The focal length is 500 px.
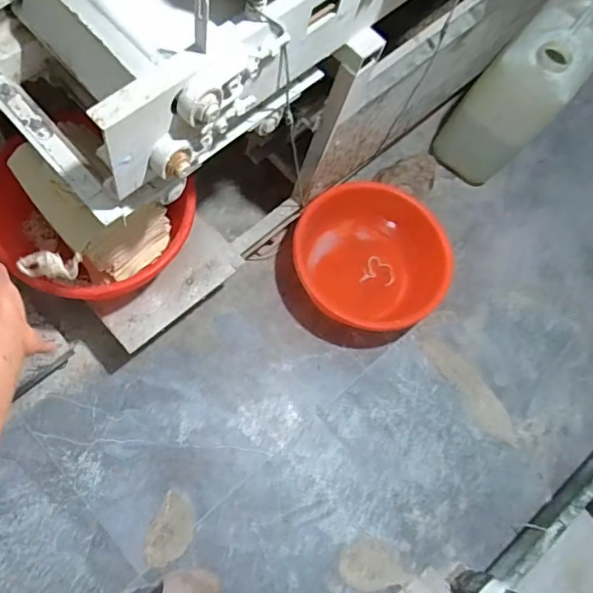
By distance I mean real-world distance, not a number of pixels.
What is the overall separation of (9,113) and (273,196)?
0.843 metres

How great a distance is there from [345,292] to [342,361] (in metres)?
0.193

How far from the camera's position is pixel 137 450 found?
1182mm

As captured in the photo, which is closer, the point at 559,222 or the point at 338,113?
the point at 338,113

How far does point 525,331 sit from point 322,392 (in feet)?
1.957

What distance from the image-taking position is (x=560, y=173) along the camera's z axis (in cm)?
172.0

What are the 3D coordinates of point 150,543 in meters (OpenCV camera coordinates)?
(-0.353, 0.597, 1.103)

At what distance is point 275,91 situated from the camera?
0.896 metres

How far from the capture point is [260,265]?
1.438 meters

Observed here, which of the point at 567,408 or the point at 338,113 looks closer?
the point at 338,113

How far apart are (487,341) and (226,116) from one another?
105.4cm

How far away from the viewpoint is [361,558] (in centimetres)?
120.5

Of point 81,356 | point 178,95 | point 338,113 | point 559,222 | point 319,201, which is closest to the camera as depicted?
point 178,95

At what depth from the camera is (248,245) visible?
127.9cm

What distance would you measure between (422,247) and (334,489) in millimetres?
669

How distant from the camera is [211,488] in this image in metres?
1.190

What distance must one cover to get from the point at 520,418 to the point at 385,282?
496 millimetres

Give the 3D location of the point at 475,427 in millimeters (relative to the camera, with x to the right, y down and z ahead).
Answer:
(457, 357, 1386)

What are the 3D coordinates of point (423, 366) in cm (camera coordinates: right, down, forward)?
(32.7, 19.8, 141.0)

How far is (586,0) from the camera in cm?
143.4

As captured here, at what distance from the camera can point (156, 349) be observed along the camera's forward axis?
129.4cm

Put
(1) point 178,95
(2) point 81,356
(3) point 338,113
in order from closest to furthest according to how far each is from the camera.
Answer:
(1) point 178,95
(3) point 338,113
(2) point 81,356

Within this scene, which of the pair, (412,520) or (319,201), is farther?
(319,201)
